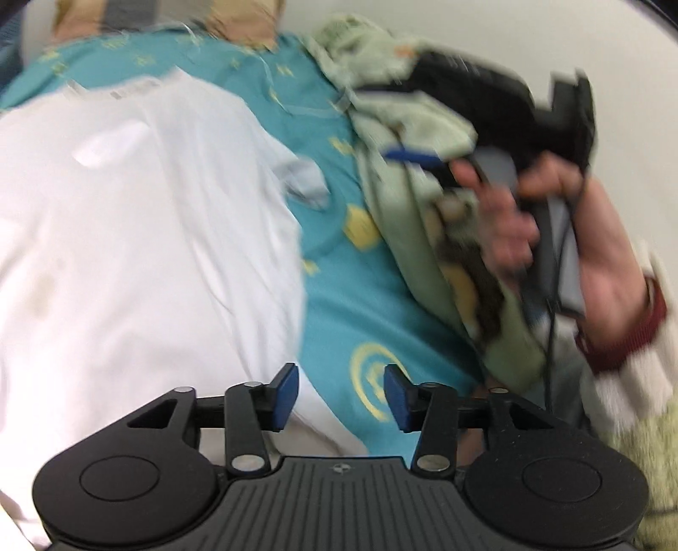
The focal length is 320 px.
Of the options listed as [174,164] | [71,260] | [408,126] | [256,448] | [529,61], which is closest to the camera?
[256,448]

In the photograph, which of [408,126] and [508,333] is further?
[408,126]

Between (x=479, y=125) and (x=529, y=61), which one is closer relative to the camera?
(x=479, y=125)

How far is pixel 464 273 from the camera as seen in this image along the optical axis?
0.30m

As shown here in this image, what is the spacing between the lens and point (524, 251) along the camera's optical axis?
189 millimetres

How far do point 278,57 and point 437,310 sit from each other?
0.75 meters

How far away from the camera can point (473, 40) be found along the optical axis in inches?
24.23

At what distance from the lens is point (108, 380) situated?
0.16 m

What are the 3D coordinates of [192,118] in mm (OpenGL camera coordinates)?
(-182, 218, -312)

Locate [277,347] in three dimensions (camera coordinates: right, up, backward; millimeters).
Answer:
(-46, -36, -222)

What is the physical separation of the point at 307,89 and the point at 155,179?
47.7 cm

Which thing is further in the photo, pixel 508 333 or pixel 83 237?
pixel 508 333

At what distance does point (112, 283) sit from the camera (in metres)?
0.18

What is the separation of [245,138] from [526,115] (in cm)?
29.6

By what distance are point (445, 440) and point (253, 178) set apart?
0.972 ft

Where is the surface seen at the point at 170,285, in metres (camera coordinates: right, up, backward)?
(-0.121, 0.008, -0.201)

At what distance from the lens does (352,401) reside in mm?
240

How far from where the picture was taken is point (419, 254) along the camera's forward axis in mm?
346

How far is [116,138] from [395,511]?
381 millimetres

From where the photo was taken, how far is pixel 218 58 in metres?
0.49

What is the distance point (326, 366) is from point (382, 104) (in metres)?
0.40

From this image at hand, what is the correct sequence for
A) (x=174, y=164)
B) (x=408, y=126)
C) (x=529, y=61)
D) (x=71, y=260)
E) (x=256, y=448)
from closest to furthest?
1. (x=256, y=448)
2. (x=71, y=260)
3. (x=174, y=164)
4. (x=408, y=126)
5. (x=529, y=61)

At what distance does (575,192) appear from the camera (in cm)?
16.2
